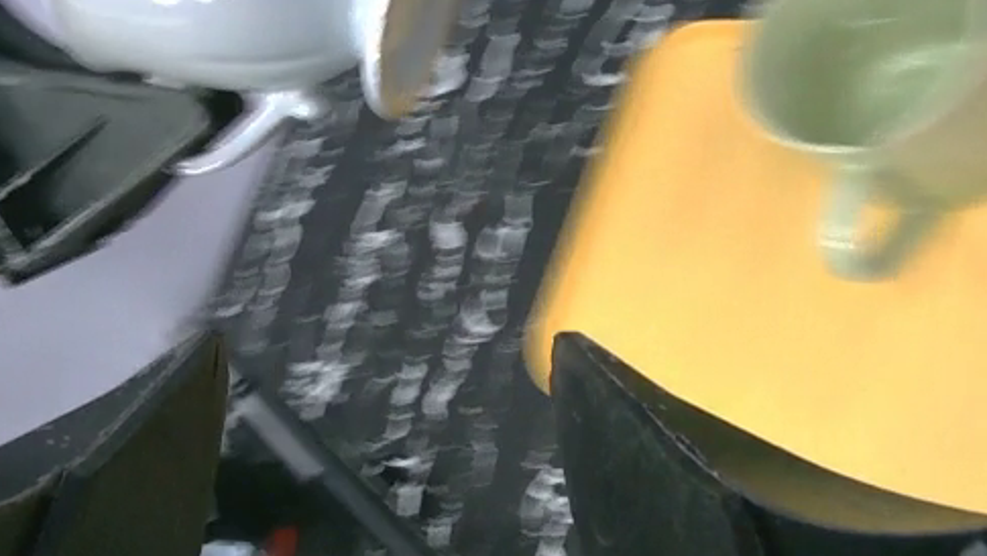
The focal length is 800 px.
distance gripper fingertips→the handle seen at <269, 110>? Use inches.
about 4.1 inches
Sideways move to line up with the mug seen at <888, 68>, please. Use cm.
right: 21.8 centimeters
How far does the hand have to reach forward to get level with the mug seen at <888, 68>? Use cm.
about 19.8 centimeters
